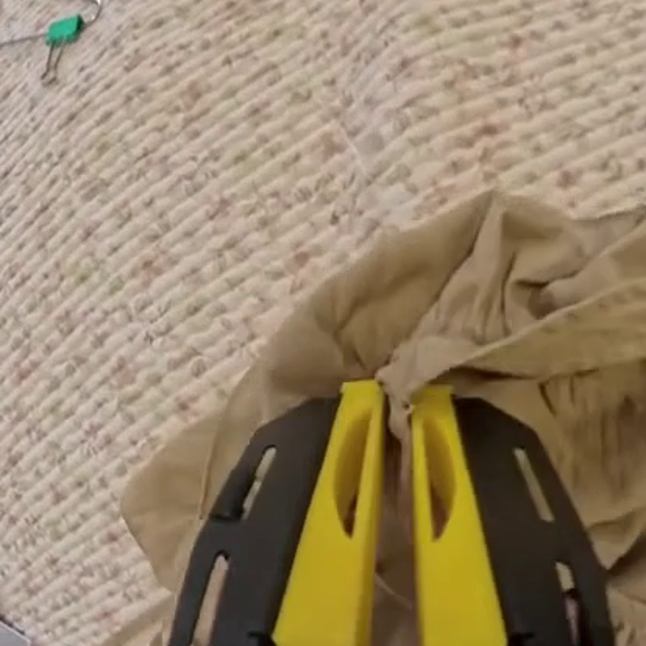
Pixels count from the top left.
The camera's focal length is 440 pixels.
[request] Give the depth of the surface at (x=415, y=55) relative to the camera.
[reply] 19cm
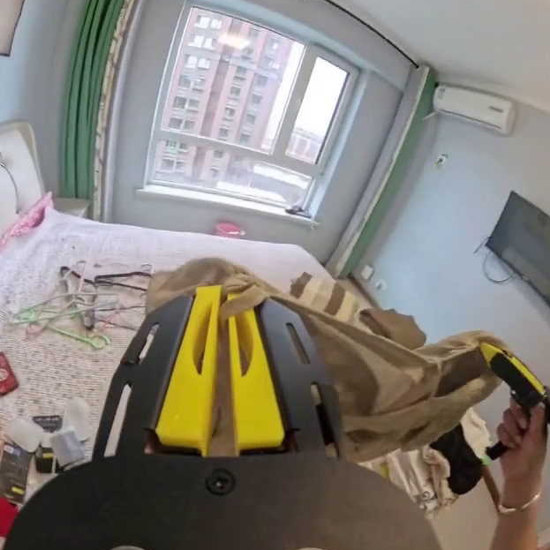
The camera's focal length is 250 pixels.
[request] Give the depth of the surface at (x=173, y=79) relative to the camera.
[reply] 159cm
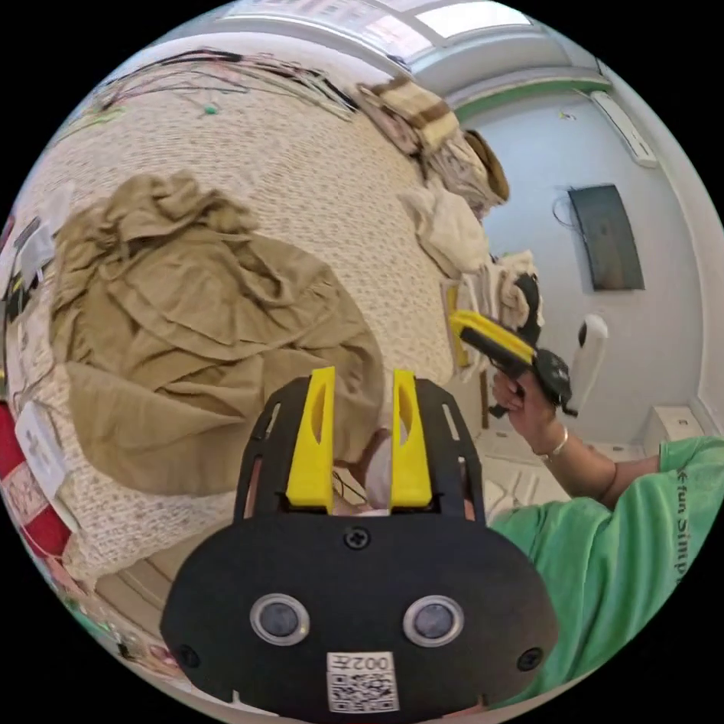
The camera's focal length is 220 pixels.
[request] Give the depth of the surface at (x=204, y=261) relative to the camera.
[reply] 21cm
